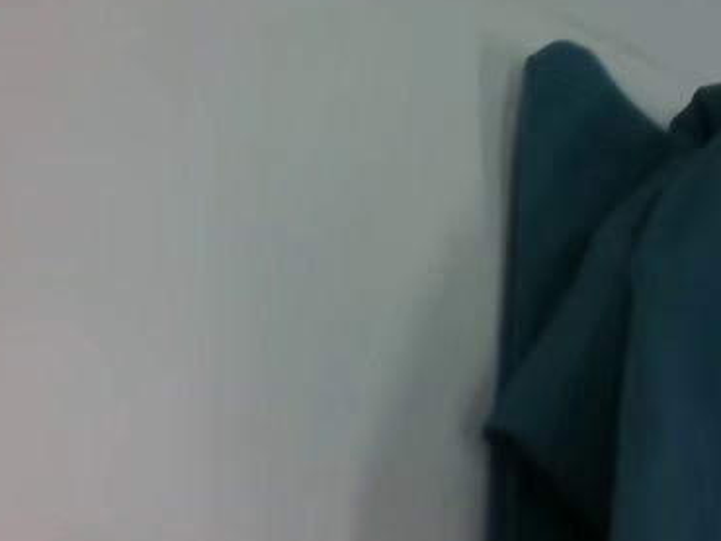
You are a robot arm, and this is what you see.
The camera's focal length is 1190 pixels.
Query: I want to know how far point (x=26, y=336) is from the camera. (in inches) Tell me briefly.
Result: Maybe 8.2 inches.
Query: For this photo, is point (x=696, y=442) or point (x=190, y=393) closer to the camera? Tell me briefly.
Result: It looks like point (x=190, y=393) is nearer.
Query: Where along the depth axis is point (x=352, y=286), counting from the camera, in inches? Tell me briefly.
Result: 10.1 inches from the camera.
